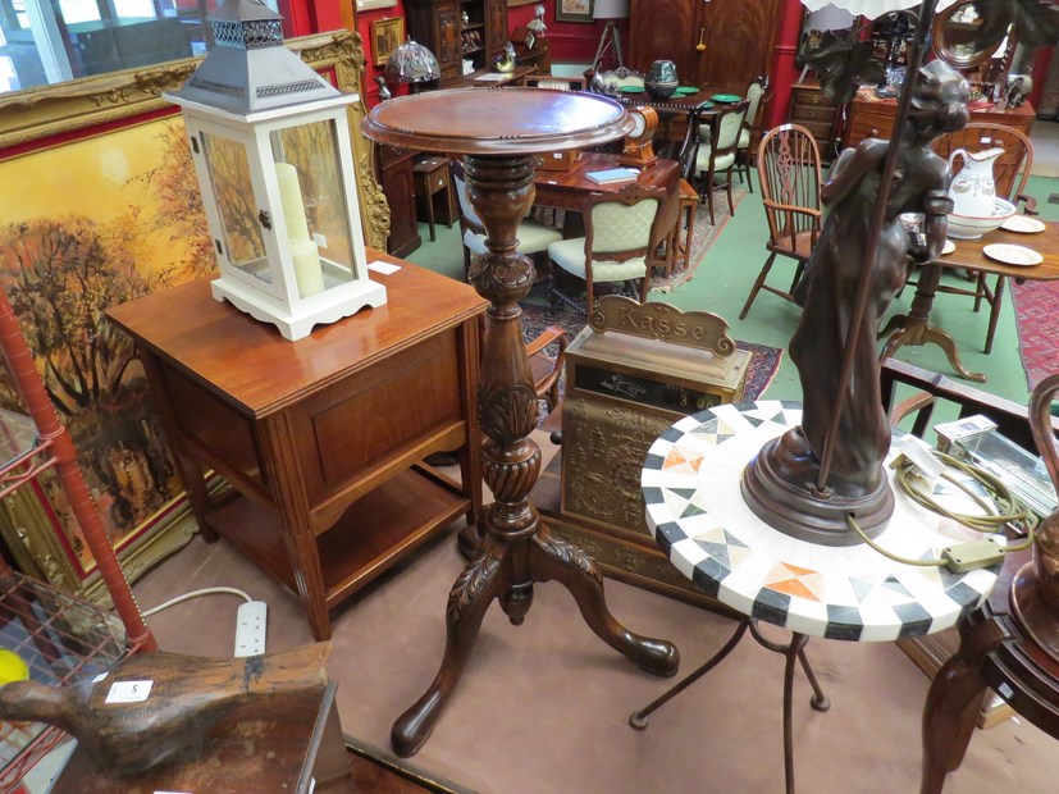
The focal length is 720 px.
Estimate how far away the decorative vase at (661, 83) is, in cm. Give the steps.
Edge pixels: (661, 59), (661, 101)
True size ≈ 30.1 cm
Apparent size = 101 - 59 = 42 px
Depth = focal length · true size / apparent size = 720 · 30.1 / 42 = 516.0 cm
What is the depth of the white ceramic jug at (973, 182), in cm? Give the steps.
Edge pixels: (985, 149), (985, 217)
True size ≈ 27.7 cm
Apparent size = 217 - 149 = 68 px
Depth = focal length · true size / apparent size = 720 · 27.7 / 68 = 293.3 cm
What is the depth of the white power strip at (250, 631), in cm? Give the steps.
Edge pixels: (252, 600), (249, 656)
True size ≈ 15.0 cm
Apparent size = √((252 - 249)² + (656 - 600)²) = 56 px
Depth = focal length · true size / apparent size = 720 · 15.0 / 56 = 192.9 cm
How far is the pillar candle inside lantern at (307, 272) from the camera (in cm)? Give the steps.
Edge pixels: (302, 239), (312, 296)
True size ≈ 13.2 cm
Apparent size = √((312 - 302)² + (296 - 239)²) = 58 px
Depth = focal length · true size / apparent size = 720 · 13.2 / 58 = 163.9 cm
